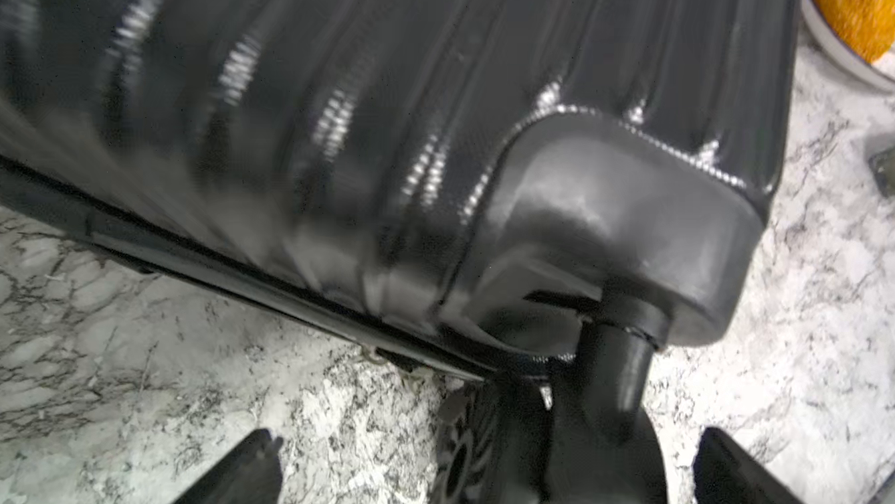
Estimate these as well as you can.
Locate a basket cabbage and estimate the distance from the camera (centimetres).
Not visible
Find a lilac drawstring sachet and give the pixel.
Lilac drawstring sachet not visible
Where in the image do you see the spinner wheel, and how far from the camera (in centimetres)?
(475,487), 10 cm
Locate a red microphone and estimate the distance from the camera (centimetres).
Not in view
